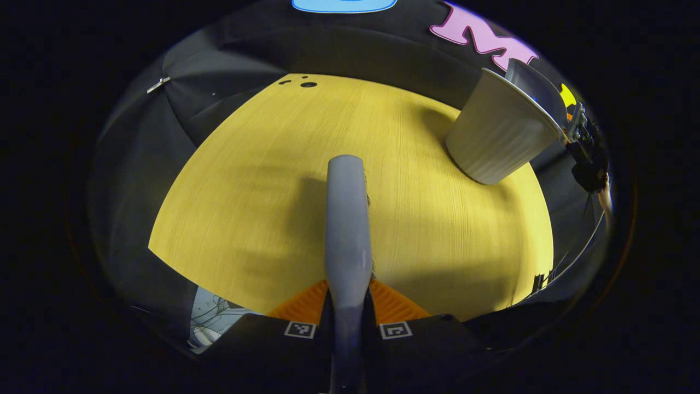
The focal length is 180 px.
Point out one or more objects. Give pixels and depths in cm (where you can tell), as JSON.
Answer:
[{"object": "yellow wooden desktop", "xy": [262, 192], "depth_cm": 24.6}, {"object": "dustpan", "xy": [535, 87]}, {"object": "grey small broom", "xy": [346, 219], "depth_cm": 13.3}, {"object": "pale floor", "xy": [210, 322]}, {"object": "bin", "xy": [495, 136]}]

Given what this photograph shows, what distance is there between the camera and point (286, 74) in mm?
483

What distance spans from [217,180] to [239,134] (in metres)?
0.137

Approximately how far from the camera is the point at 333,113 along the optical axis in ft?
1.189

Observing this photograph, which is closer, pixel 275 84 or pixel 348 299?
pixel 348 299

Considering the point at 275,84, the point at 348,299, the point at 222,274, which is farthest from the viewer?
the point at 275,84

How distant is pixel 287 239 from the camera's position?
218 mm

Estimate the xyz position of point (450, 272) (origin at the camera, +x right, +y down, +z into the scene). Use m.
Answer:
(0.159, 0.129, 0.220)

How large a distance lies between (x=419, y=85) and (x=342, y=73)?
0.280 m

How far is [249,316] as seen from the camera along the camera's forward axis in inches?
2.46

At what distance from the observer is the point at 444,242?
244 mm

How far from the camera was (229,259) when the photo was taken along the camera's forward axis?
191 mm

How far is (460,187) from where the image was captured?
30.5 centimetres

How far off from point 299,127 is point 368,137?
0.473 ft

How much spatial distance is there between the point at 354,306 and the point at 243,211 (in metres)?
0.215

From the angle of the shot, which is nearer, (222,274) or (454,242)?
(222,274)

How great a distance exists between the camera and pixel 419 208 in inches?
10.53

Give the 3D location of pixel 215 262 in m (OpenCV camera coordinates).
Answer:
(-0.193, 0.103, 0.182)
